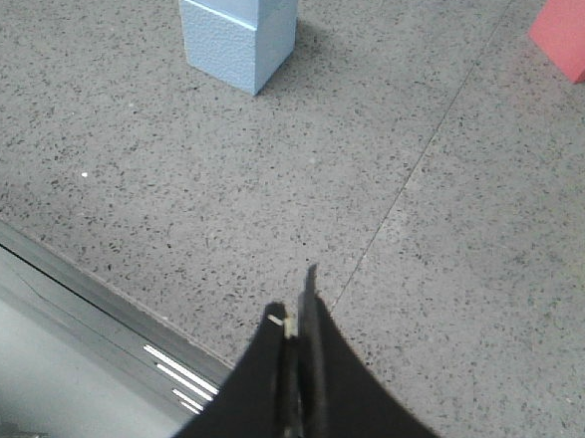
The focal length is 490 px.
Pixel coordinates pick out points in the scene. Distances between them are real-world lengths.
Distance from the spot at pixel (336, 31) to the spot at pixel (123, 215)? 9.0 inches
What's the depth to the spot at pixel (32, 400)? 38.7 inches
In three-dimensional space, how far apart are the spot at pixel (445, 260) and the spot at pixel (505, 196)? 2.7 inches
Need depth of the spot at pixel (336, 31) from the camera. 15.8 inches
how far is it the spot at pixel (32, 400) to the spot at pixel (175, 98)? 34.8 inches
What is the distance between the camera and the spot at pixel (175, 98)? 13.8 inches
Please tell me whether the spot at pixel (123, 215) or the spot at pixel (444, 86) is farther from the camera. The spot at pixel (444, 86)
